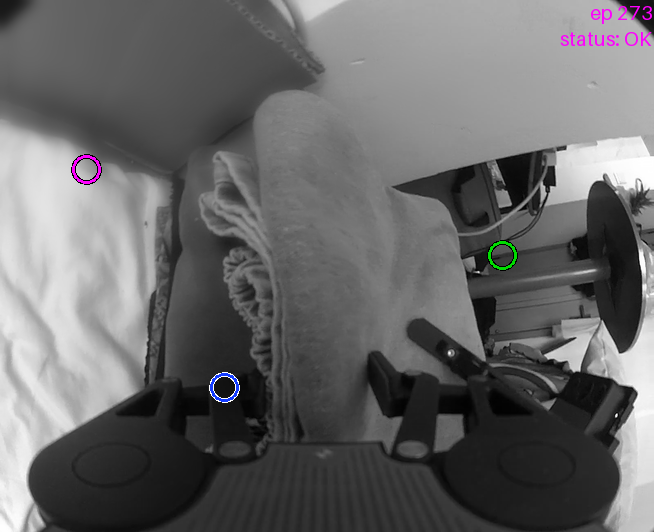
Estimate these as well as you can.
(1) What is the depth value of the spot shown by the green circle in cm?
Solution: It's 234.9 cm away.
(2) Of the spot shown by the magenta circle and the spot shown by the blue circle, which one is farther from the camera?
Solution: The spot shown by the magenta circle is the farther one.
